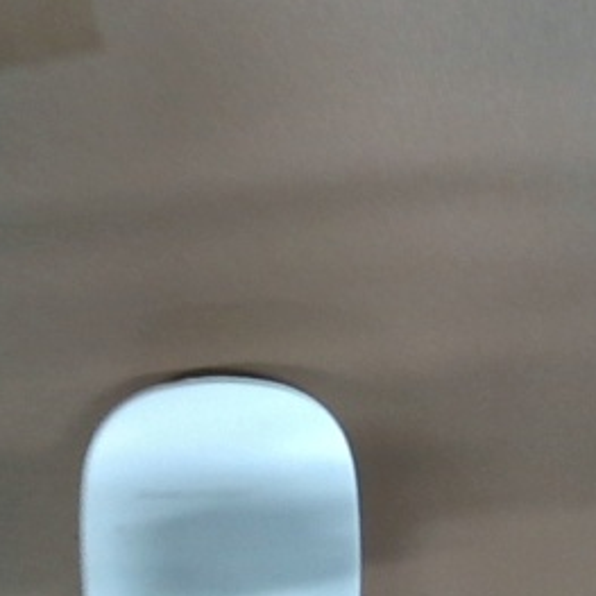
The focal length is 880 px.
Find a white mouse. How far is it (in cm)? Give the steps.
Position in the image: (223, 506)
Edge pixels: (84, 581), (359, 581)
Apparent size = 359 - 84 = 275 px
Real size ~ 5.9 cm
Distance from the camera = focal length * real size / apparent size = 880 * 5.9 / 275 = 18.9 cm
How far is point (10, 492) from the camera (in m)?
0.195
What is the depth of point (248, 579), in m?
0.191
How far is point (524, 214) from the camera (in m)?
0.177
